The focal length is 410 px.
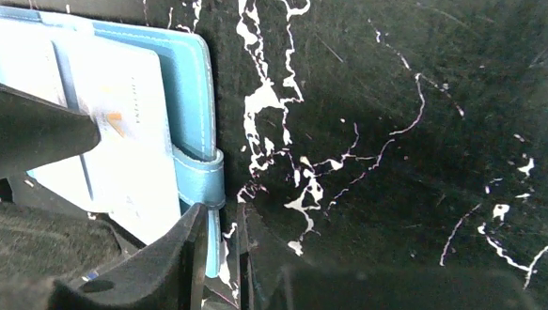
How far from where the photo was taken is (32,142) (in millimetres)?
163

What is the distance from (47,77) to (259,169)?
0.372 feet

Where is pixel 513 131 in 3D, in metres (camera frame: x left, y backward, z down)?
(-0.054, -0.096, -0.005)

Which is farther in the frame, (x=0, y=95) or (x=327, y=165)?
(x=0, y=95)

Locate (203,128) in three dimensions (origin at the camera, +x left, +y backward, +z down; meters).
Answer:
(0.025, -0.143, -0.009)

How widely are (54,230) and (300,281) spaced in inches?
3.52

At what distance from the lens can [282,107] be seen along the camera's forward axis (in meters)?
0.13

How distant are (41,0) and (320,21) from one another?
14.0cm

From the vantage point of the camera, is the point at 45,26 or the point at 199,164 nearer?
the point at 199,164

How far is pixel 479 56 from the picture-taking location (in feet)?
0.31

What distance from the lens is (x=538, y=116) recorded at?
9.2 centimetres

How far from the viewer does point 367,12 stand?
4.06 inches

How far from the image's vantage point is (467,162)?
10.4 centimetres

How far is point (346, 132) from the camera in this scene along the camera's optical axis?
0.394ft

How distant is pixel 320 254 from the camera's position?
0.14 meters

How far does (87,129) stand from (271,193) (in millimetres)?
88

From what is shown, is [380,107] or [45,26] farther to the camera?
[45,26]

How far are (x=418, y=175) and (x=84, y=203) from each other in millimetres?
179

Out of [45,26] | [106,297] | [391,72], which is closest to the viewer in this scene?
[106,297]

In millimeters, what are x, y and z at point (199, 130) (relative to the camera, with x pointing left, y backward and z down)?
(26, -143, -9)

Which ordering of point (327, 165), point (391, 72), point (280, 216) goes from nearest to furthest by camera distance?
point (391, 72) → point (327, 165) → point (280, 216)

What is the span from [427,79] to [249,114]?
5.8 centimetres

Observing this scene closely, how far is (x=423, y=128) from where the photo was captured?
107 millimetres
